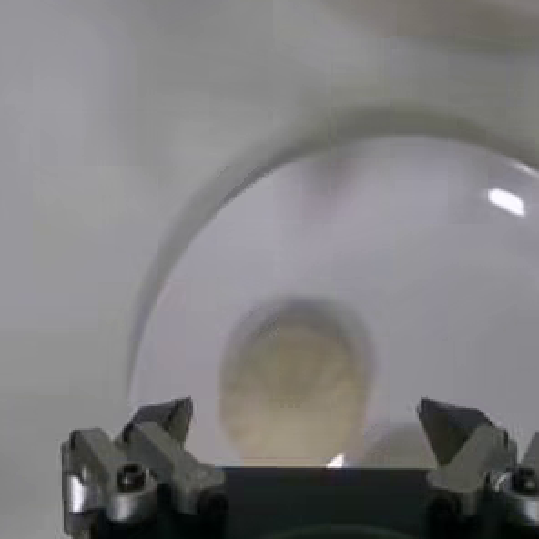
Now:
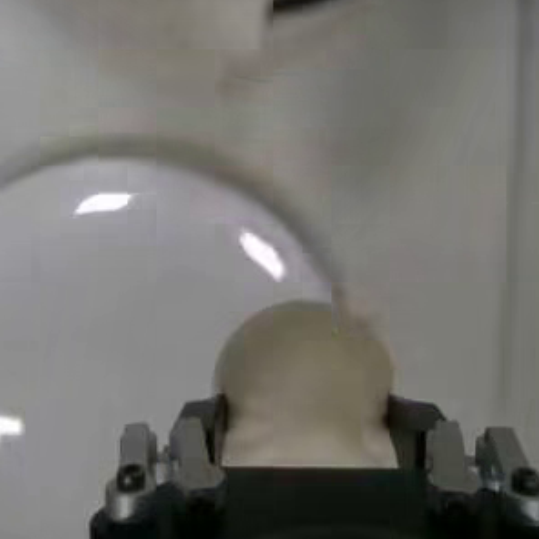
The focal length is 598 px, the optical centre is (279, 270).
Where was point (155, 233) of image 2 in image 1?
[432, 230]
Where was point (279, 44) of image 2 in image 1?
out of view
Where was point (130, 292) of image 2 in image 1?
[403, 299]
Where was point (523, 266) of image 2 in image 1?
out of view
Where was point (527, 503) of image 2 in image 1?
on the gripper
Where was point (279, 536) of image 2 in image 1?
on the gripper
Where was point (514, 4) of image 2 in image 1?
out of view
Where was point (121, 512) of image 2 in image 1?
on the gripper
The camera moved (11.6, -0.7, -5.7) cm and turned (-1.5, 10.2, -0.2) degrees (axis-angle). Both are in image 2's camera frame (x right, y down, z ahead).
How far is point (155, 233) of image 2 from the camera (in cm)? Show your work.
In image 1: (432, 230)
Lens distortion: small
With the camera's turn undone = (432, 230) rotated by (1.5, -10.2, 0.2) degrees = (323, 216)
Shift in x = 323 - 155 = 168 px
Pixels from centre = 323 - 279 = 44 px
Depth = (focal length · move right - pixels from centre · move ahead) / shift = (598 · 11.6 - 44 · (-5.7)) / 168 = (6936.8 - (-250.8)) / 168 = 7187.6 / 168 = 42.8 cm
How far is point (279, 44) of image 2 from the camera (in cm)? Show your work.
In image 1: out of view, so can't triangulate
Depth ≈ 45.7 cm
